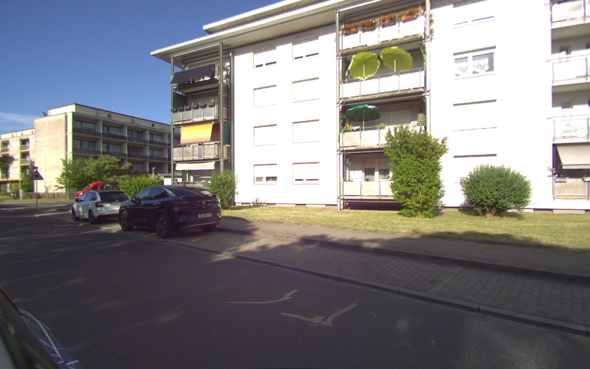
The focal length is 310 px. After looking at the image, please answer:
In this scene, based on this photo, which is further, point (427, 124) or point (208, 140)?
point (208, 140)

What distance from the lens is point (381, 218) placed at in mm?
12306

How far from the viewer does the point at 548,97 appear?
15.0 meters

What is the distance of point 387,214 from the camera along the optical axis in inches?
596

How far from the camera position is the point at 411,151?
1295cm

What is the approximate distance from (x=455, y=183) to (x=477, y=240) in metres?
10.6

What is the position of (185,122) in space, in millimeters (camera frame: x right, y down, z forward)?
(-8618, -4880, 25200)

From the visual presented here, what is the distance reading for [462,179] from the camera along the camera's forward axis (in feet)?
54.3

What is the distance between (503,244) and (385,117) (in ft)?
43.9

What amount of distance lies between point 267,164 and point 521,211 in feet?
48.4

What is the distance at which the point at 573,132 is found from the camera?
15.7 m

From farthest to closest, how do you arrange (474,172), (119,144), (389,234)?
(119,144), (474,172), (389,234)

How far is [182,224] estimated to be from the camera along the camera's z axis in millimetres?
8955

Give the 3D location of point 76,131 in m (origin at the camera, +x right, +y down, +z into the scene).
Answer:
(-30.97, -7.37, 44.37)

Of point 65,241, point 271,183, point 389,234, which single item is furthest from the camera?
point 271,183

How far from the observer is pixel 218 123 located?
22958 mm

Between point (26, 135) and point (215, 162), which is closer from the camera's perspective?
point (215, 162)

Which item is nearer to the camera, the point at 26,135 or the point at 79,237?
the point at 79,237

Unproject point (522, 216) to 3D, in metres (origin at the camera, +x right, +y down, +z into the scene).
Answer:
(9.69, 1.35, 12.80)

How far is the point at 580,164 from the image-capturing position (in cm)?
1374

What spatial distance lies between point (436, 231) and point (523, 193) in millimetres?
6633

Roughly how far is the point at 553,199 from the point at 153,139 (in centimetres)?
5844

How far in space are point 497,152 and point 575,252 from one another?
38.2 ft
